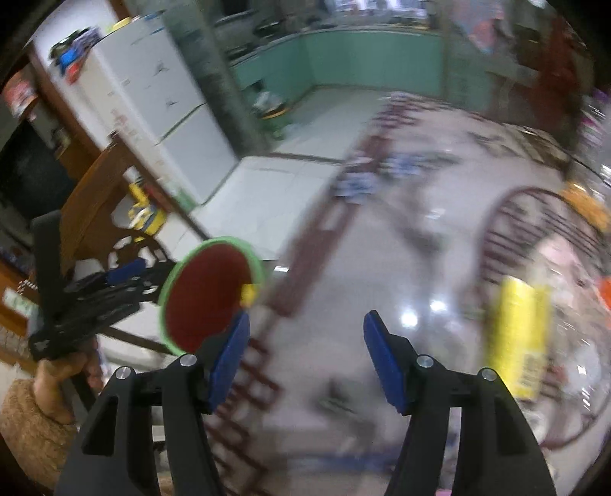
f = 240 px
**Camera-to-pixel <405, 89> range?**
Its depth is about 1.810 m.

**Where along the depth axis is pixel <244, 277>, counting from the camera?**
I'd say 0.523 m.

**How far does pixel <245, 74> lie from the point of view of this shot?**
It's about 1.371 m away.

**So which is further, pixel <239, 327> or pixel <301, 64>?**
Pixel <301, 64> is further away.

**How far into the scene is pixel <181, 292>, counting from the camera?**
About 0.466 m.

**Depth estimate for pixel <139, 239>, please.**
Around 0.452 m.

